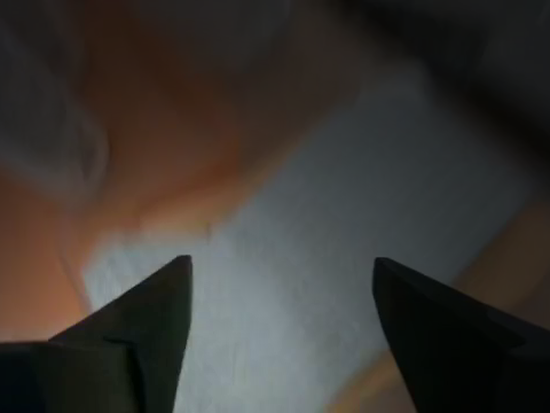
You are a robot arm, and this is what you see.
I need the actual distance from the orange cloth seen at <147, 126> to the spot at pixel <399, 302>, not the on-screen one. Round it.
Around 27 cm, point to point.

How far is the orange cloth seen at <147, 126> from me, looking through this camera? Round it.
About 30 cm from the camera.

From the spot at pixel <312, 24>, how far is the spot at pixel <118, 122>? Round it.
Estimated: 19 cm.

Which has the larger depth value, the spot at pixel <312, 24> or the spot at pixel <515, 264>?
It would be the spot at pixel <312, 24>.

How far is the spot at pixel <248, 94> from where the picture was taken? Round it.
Around 30 cm.

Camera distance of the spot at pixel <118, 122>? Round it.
Somewhere near 31 cm.

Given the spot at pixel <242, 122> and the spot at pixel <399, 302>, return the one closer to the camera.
Pretty sure it's the spot at pixel <399, 302>.

